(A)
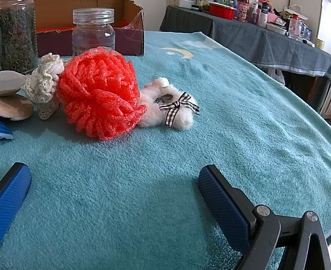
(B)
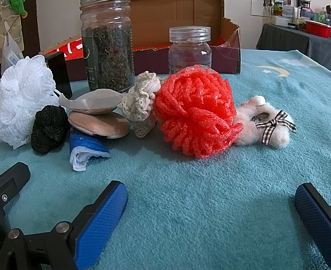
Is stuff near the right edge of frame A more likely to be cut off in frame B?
yes
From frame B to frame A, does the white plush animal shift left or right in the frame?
left
